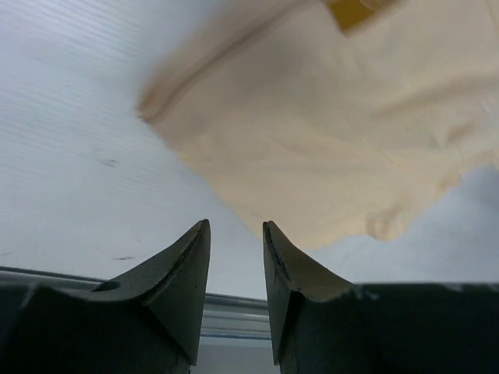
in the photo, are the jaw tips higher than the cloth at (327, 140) No.
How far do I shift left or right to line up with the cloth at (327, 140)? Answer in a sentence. My estimate is 6.0 cm to the right.
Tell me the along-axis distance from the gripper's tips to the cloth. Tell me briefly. About 8.2 cm.
